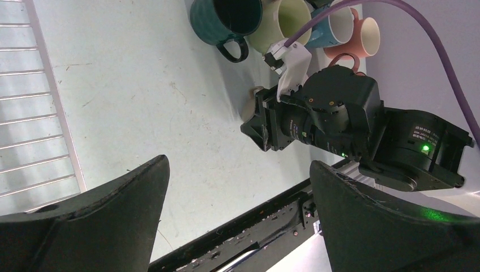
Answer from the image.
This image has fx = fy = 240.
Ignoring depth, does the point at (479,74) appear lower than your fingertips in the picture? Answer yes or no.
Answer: No.
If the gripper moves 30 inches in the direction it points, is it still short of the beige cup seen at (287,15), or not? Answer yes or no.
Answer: No.
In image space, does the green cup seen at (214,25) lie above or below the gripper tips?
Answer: Above.
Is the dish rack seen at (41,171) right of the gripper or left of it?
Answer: Left.
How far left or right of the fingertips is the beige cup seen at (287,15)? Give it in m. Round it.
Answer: 0.09 meters right.
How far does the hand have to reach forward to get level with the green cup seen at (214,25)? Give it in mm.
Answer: Approximately 265 millimeters.
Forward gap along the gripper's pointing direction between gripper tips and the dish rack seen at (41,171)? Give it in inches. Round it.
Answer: Approximately 3 inches.
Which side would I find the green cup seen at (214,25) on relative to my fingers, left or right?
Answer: Left.
